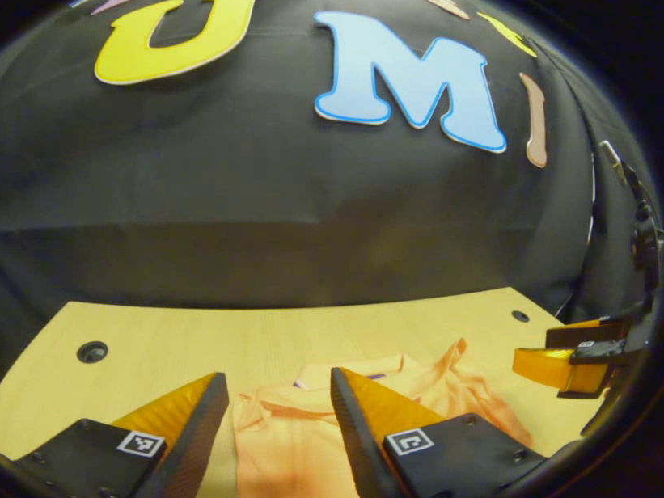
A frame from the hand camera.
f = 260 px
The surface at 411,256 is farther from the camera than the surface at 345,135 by 4.1 inches.
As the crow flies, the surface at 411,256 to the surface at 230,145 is 15.2 inches.
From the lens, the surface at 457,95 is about 14.8 inches away.
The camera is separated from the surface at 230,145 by 13.5 inches.
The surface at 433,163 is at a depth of 16.3 inches.
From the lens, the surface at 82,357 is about 8.5 inches away.
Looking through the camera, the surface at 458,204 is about 18.2 inches away.
